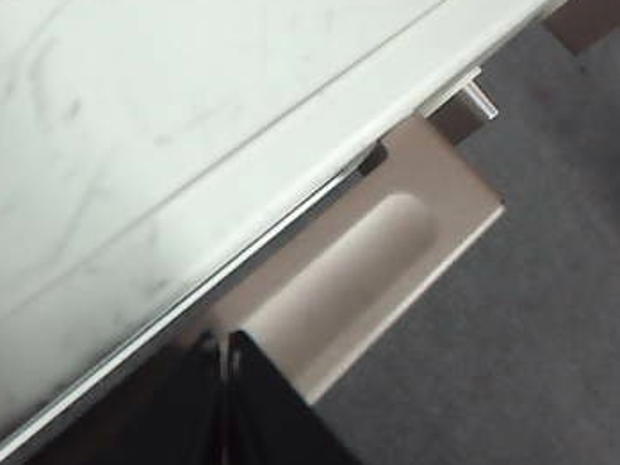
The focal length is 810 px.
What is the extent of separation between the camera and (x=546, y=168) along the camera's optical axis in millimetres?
431

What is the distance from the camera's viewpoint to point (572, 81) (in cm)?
46.0

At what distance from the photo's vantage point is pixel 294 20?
142 millimetres

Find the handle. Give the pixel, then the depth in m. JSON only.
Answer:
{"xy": [373, 278], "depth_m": 0.144}

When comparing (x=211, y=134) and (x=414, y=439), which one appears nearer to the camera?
(x=211, y=134)

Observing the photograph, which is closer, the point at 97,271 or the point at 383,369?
the point at 97,271

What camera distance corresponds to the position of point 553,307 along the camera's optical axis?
40.3 cm

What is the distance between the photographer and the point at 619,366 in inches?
16.00

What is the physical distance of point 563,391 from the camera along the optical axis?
0.390 m

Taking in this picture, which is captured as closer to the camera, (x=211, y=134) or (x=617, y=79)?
(x=211, y=134)

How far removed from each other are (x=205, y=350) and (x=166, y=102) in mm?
40

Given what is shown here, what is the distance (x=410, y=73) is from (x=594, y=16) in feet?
0.440

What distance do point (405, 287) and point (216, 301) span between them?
34mm

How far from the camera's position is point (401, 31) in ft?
0.494

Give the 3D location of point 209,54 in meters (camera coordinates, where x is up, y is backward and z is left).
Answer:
(0.030, -0.133, 0.017)

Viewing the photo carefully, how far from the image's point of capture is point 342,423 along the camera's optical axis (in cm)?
34.1

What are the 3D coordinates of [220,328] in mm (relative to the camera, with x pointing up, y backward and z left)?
(-16, -132, 15)

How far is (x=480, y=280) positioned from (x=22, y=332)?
0.307m
